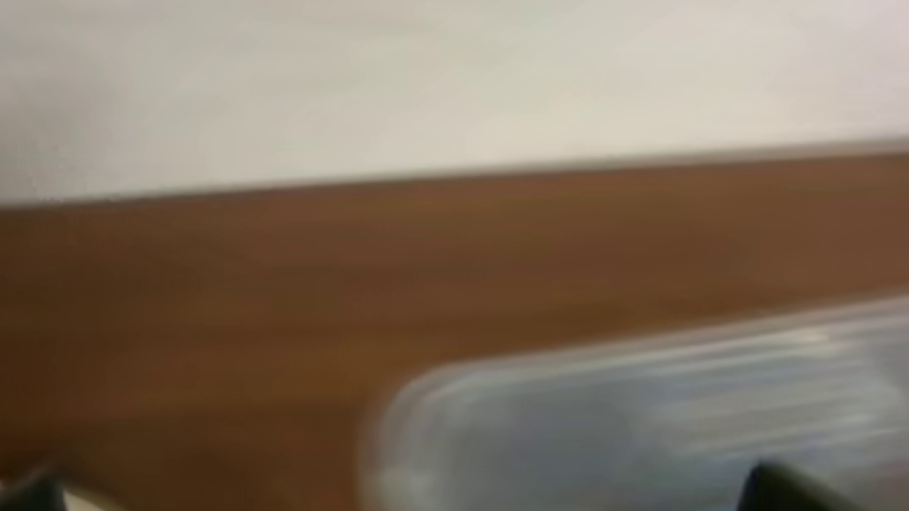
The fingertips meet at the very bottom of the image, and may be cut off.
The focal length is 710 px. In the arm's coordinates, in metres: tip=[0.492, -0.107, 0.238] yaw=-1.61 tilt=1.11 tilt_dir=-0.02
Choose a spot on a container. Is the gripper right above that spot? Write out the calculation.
Container: at (533, 501)
Where the gripper would land: below the picture
Offset right in the picture ≈ 0.046 m
Offset up in the picture ≈ 0.073 m
Picture right, in the arm's axes = (cos(yaw), sin(yaw)) = (cos(-1.61), sin(-1.61)) = (-0.039, -0.999)
Picture up, in the arm's axes = (-sin(yaw), cos(yaw)) = (0.999, -0.039)
Move = offset right × picture right + offset up × picture up = 0.046 × (-0.039, -0.999) + 0.073 × (0.999, -0.039) = (0.071, -0.049) m
Goal = tip + move = (0.492, -0.107) + (0.071, -0.049) = (0.563, -0.156) m
Distance to move = √(0.071² + (-0.049)²) = 0.086 m
Lined up (within 0.02 m)? 0.086 ≥ 0.02, so no
